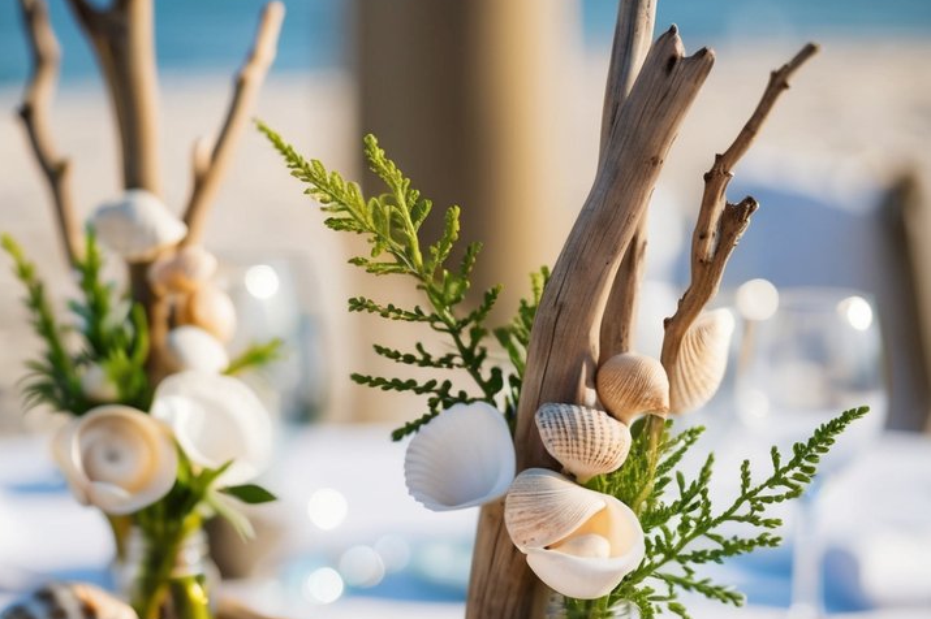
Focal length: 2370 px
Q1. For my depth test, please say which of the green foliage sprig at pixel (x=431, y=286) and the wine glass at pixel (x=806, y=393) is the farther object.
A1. wine glass

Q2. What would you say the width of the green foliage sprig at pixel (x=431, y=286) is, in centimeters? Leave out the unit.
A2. 7.7

